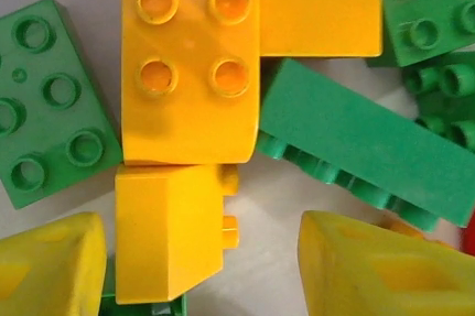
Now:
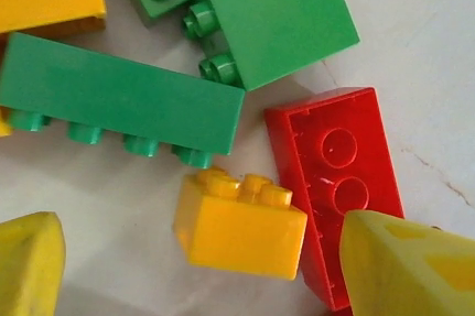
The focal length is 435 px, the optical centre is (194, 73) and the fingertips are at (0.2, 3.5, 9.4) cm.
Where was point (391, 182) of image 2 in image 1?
out of view
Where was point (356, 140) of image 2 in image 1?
out of view
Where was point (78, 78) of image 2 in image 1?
[337, 118]
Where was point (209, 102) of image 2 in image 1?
[458, 170]
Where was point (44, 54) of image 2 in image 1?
[312, 87]
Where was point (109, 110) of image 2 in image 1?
[357, 155]
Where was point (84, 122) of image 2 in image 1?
[327, 161]
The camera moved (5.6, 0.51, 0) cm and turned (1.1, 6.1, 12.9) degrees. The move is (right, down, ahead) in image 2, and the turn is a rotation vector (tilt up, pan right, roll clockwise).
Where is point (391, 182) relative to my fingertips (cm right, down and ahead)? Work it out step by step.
In image 1: out of view, so can't triangulate
Depth ≈ 13.8 cm
Right of the camera = (x - centre x) * depth / focal length = (391 - 194) * 13.8 / 435 = 6.2 cm
Down from the camera = (y - centre y) * depth / focal length = (182 - 73) * 13.8 / 435 = 3.5 cm
Offset = (right, down, depth) - fingertips = (6.2, 3.5, 13.8) - (0.2, 3.5, 9.4) = (6.0, 0.0, 4.4) cm
Is that point where the fingertips would close? no
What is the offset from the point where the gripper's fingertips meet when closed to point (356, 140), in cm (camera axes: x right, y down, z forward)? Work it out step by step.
In image 1: out of view, so can't triangulate
Depth ≈ 13.8 cm
Right of the camera = (x - centre x) * depth / focal length = (356 - 194) * 13.8 / 435 = 5.1 cm
Down from the camera = (y - centre y) * depth / focal length = (140 - 73) * 13.8 / 435 = 2.1 cm
Offset = (right, down, depth) - fingertips = (5.1, 2.1, 13.8) - (0.2, 3.5, 9.4) = (4.9, -1.4, 4.4) cm
Is that point where the fingertips would close? no
